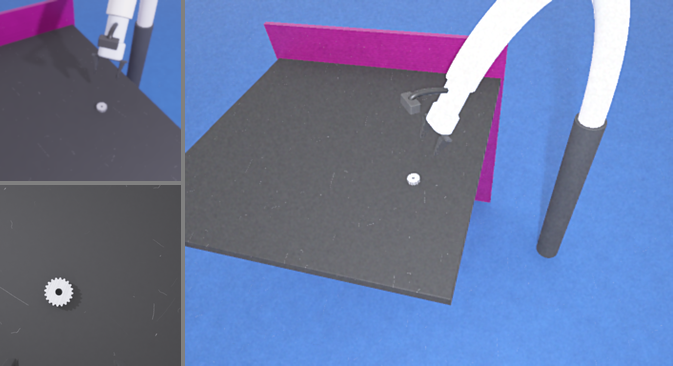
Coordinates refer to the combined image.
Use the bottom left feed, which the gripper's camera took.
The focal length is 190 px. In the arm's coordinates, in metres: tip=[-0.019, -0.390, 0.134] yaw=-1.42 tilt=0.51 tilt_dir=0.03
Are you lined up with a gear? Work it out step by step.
Gear: at (61, 286)
Where the gripper would land: (60, 336)
Offset right in the image ≈ -0.001 m
Offset up in the image ≈ 0.058 m
Image right, in the arm's axes = (cos(yaw), sin(yaw)) = (cos(-1.42), sin(-1.42)) = (0.150, -0.989)
Image up, in the arm's axes = (-sin(yaw), cos(yaw)) = (0.989, 0.150)
Move = offset right × image right + offset up × image up = -0.001 × (0.150, -0.989) + 0.058 × (0.989, 0.150) = (0.057, 0.010) m
New position = tip + move = (-0.019, -0.390) + (0.057, 0.010) = (0.038, -0.380) m
Distance to move = √(0.057² + 0.010²) = 0.058 m
Lined up (within 0.02 m)? 0.058 ≥ 0.02, so no
